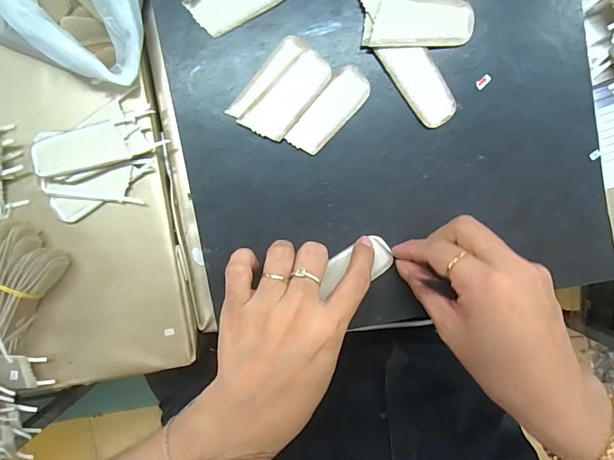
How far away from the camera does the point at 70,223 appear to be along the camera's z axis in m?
0.302

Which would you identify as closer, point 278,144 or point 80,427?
point 278,144

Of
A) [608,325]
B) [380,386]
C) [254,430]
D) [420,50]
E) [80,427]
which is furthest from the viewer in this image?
[80,427]

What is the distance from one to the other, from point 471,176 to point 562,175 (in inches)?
2.63

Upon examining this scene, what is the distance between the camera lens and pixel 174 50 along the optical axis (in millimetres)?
277

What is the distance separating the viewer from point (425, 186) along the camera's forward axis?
285 millimetres

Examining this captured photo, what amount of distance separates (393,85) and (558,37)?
121mm

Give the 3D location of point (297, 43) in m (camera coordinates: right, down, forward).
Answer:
(-0.007, -0.133, 0.274)

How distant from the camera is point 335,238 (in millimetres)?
287

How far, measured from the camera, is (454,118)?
0.920 feet

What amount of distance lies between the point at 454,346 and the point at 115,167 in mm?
271

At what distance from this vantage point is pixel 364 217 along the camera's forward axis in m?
0.287

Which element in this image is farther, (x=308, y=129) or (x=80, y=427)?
(x=80, y=427)

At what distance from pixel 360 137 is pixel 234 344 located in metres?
0.168

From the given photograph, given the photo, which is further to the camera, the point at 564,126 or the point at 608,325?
the point at 608,325

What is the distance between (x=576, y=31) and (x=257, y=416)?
1.094 ft

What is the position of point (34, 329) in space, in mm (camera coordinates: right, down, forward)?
(-221, 81, 312)

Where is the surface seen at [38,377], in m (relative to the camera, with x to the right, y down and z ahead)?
(-0.215, 0.118, 0.308)

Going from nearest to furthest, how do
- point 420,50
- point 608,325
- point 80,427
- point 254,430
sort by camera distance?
point 254,430 < point 420,50 < point 608,325 < point 80,427

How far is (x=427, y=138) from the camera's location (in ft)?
0.923

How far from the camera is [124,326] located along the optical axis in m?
0.313

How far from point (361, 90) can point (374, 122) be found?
0.081 ft

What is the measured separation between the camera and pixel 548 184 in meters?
0.285
